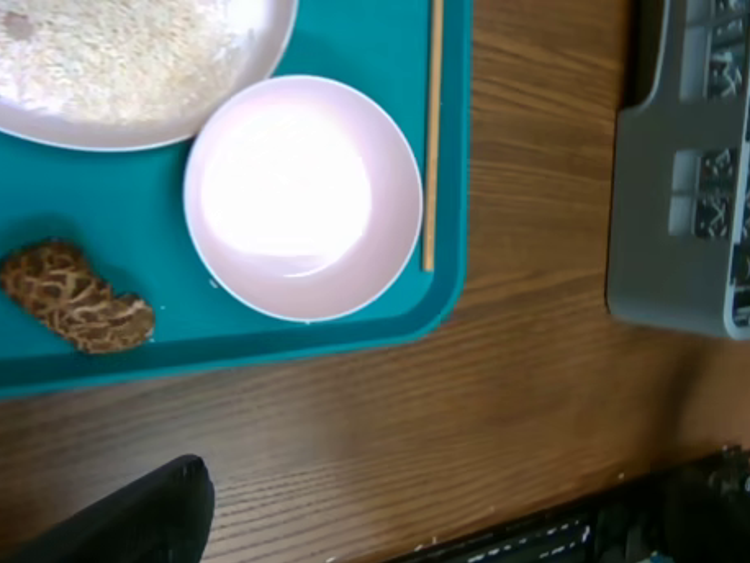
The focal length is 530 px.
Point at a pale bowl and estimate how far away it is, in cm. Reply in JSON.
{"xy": [303, 197], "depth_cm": 29.2}
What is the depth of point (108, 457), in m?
0.279
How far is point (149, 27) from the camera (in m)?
0.250
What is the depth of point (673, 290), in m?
0.394
